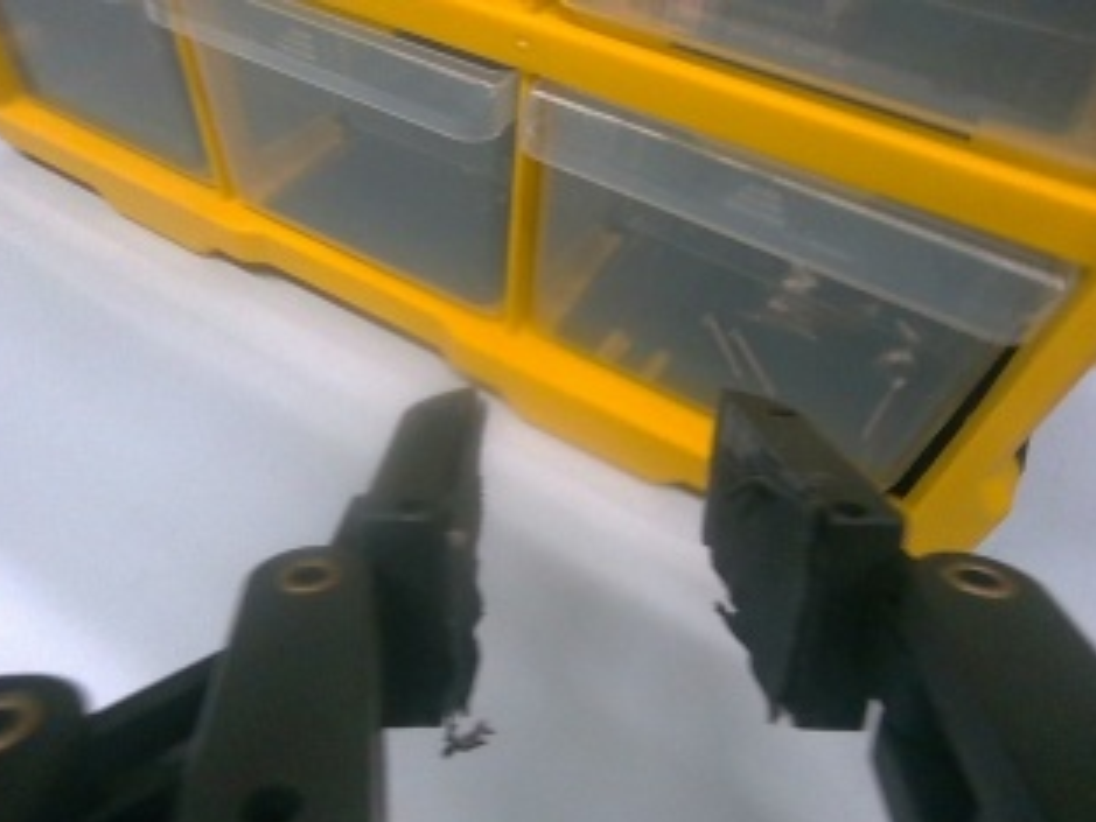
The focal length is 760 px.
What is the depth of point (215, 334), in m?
0.263
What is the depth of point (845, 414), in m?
0.188
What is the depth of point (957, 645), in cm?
6.3
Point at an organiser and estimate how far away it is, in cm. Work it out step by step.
Pixel: (740, 278)
Edges: (544, 222), (983, 377)
Size in pixels = √((983 - 544)² + (377 - 222)²) = 466 px
Actual size ≈ 10.9 cm
Depth = focal length × actual size / size in pixels = 760 × 10.9 / 466 = 17.8 cm
